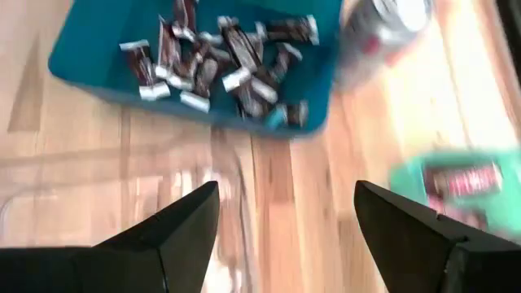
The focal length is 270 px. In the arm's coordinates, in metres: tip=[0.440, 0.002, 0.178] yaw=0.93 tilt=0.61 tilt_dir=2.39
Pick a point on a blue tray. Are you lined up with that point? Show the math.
Blue tray: pixel (106, 23)
Spot straight below the gripper: (263, 204)
Offset right in the picture ≈ -0.171 m
Offset up in the picture ≈ 0.186 m
Picture right, in the arm's axes = (cos(yaw), sin(yaw)) = (cos(0.93), sin(0.93)) = (0.598, 0.802)
Picture up, in the arm's axes = (-sin(yaw), cos(yaw)) = (-0.802, 0.598)
Move = offset right · picture right + offset up · picture up = -0.171 · (0.598, 0.802) + 0.186 · (-0.802, 0.598) = (-0.251, -0.026) m
Goal = tip + move = (0.440, 0.002) + (-0.251, -0.026) = (0.189, -0.024) m
Distance to move = √((-0.251)² + (-0.026)²) = 0.252 m
Lined up (within 0.02 m)? 0.252 ≥ 0.02, so no
